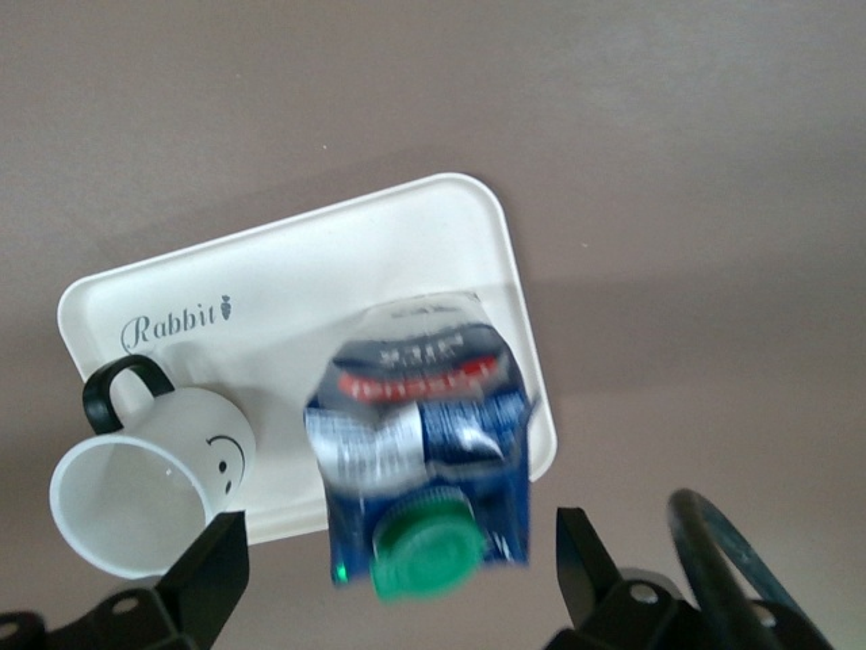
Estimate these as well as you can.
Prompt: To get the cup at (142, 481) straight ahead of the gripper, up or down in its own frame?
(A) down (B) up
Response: A

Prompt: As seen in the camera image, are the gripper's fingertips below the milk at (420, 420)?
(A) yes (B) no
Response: A

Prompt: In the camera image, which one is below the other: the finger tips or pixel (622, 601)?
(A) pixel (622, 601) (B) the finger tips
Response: A

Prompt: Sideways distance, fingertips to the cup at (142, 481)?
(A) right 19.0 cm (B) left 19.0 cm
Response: B

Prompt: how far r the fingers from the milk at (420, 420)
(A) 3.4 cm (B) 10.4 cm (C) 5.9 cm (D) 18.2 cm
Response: A

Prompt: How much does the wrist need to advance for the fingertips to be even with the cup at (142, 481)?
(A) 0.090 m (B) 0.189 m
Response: B

